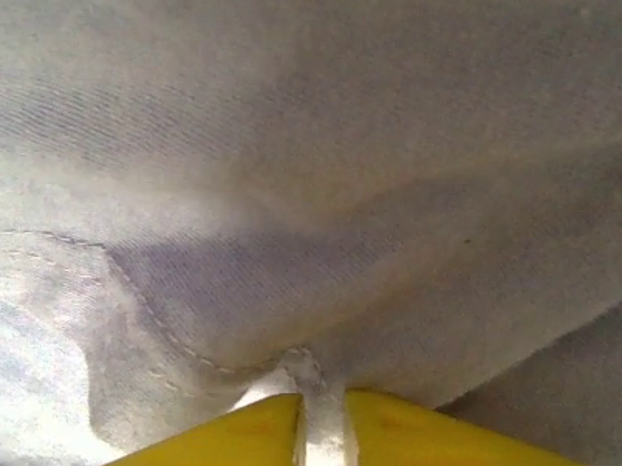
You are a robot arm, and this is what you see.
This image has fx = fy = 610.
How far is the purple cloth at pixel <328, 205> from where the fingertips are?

approximately 3.6 cm

